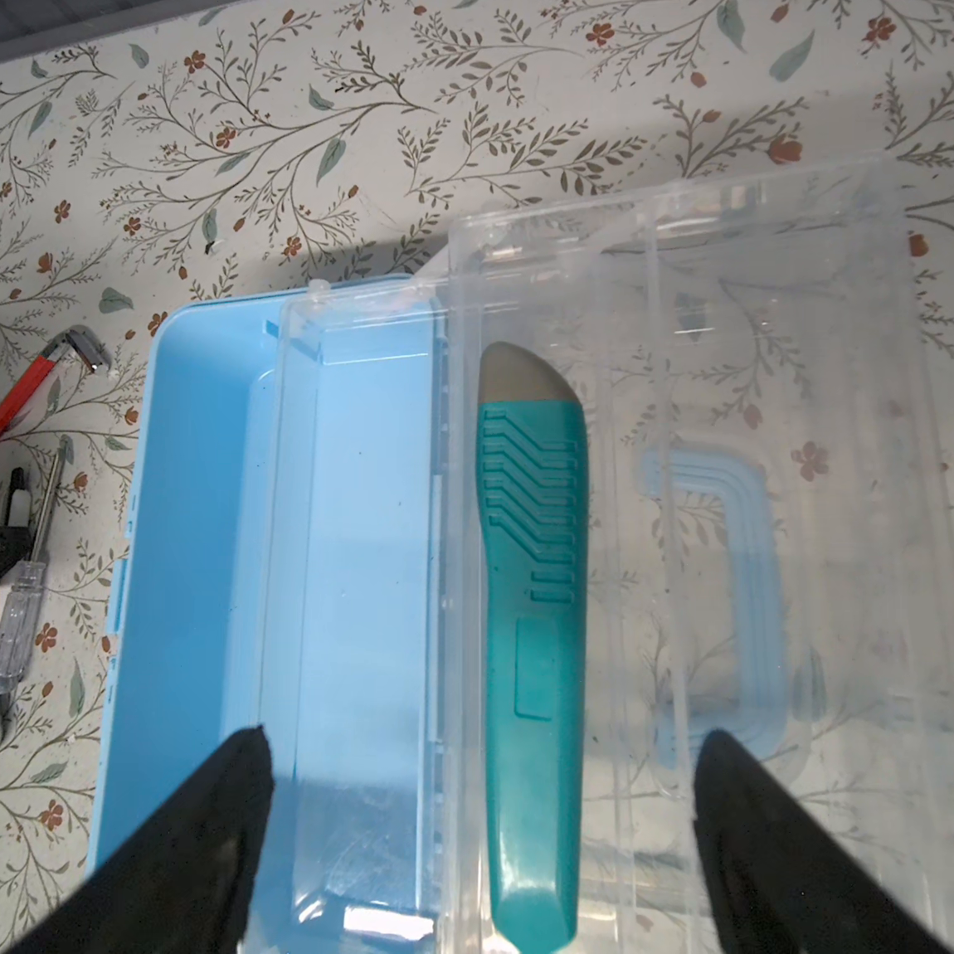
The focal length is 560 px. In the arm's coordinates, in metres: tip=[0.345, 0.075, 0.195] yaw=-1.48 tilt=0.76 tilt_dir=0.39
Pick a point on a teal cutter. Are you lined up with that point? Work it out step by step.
Teal cutter: at (533, 615)
Going straight down, the gripper lands at: (536, 699)
Gap right in the picture: about 0.000 m
Gap up in the picture: about 0.021 m
Picture right, in the arm's axes = (cos(yaw), sin(yaw)) = (cos(-1.48), sin(-1.48)) = (0.091, -0.996)
Picture up, in the arm's axes = (-sin(yaw), cos(yaw)) = (0.996, 0.091)
Move = gap right * picture right + gap up * picture up = 0.000 * (0.091, -0.996) + 0.021 * (0.996, 0.091) = (0.021, 0.002) m
Goal = tip + move = (0.345, 0.075) + (0.021, 0.002) = (0.366, 0.077) m
Distance to move = sqrt(0.021^2 + 0.002^2) = 0.021 m
Lined up (within 0.02 m)? 0.021 >= 0.02, so no
